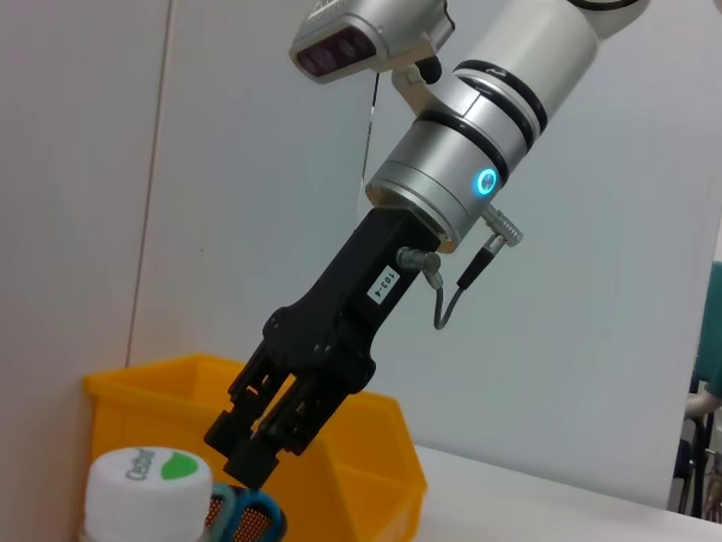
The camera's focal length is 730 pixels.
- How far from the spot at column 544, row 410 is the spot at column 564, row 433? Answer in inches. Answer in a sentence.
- The distance is about 1.3 inches.
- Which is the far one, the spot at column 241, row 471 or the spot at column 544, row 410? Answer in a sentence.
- The spot at column 544, row 410 sits farther back.
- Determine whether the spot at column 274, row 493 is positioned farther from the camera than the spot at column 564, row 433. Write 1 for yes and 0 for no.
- 0
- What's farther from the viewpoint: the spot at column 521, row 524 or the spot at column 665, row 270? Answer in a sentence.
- That would be the spot at column 665, row 270.
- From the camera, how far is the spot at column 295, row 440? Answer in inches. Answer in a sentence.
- It's roughly 14.8 inches from the lens.
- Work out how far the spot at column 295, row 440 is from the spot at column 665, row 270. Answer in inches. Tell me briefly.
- Around 21.7 inches.
